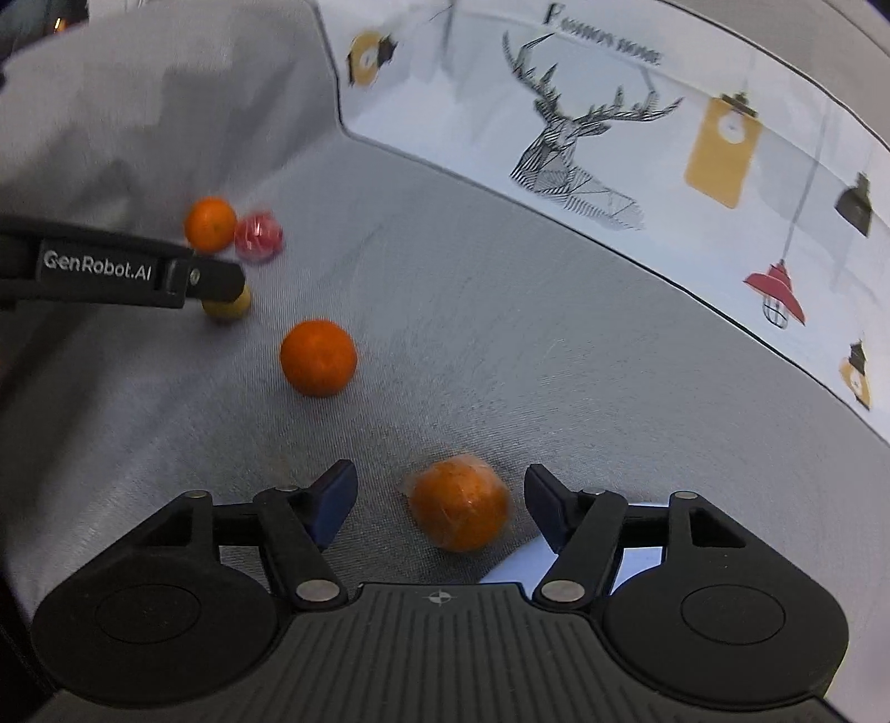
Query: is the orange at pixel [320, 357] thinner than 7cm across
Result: Yes
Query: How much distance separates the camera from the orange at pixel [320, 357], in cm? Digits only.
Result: 18.2
